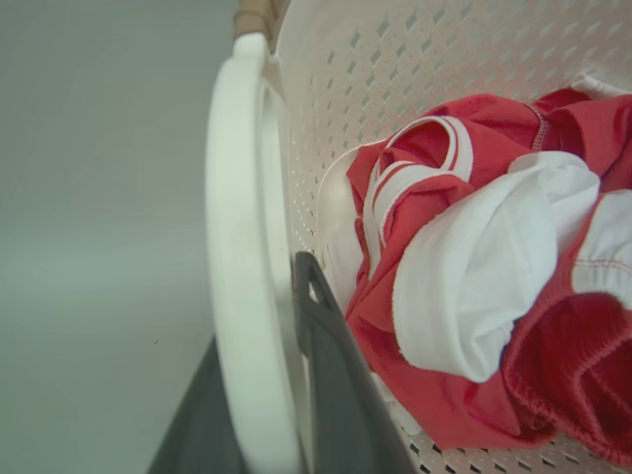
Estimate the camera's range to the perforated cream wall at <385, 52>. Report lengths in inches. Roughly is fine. About 6 inches.
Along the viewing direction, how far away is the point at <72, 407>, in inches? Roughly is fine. About 11 inches.
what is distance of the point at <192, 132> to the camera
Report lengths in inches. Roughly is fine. About 14 inches.
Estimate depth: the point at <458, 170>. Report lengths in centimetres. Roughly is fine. About 16 centimetres.
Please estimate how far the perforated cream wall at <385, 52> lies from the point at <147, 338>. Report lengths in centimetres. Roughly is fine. About 30 centimetres.
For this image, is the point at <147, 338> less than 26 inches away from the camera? Yep.
